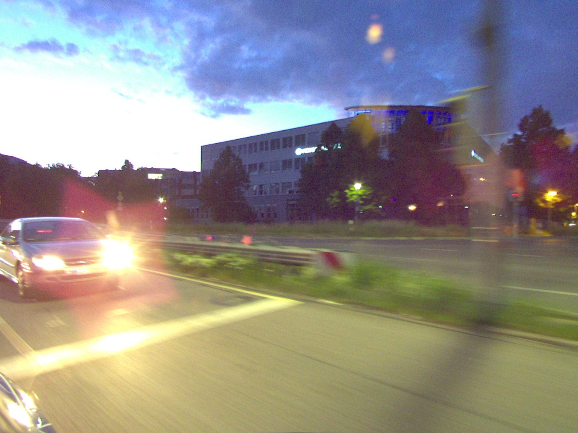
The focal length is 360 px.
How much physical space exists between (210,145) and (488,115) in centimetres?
6935

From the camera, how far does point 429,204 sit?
121 ft

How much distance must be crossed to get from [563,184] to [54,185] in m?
69.6

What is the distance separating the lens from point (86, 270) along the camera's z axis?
6930 mm

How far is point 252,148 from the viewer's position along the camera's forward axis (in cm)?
6404

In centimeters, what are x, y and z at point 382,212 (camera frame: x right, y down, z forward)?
(862, -34, 3287)

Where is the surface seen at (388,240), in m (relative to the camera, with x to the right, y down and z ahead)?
(5.89, 1.38, 21.11)

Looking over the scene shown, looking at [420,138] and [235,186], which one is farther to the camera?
[235,186]

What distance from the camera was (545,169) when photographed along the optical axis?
35075 mm

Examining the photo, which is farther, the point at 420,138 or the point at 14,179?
the point at 14,179

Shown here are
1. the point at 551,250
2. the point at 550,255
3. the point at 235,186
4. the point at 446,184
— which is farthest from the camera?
the point at 235,186

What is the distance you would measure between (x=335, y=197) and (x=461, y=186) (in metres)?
14.4

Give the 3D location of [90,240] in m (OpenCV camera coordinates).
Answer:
(-3.85, 0.45, 7.12)

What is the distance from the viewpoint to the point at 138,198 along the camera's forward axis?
5674 centimetres

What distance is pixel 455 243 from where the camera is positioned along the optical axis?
18327 mm

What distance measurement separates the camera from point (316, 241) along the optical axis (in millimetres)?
21263

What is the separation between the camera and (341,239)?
73.9ft

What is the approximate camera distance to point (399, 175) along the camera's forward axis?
34350 millimetres

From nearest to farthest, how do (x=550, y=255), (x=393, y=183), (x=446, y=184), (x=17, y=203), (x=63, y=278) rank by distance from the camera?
(x=63, y=278) → (x=550, y=255) → (x=393, y=183) → (x=446, y=184) → (x=17, y=203)

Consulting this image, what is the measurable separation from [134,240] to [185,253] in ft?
11.8

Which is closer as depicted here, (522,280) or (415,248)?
(522,280)

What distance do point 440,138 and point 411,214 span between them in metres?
10.2

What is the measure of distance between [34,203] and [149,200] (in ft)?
62.3
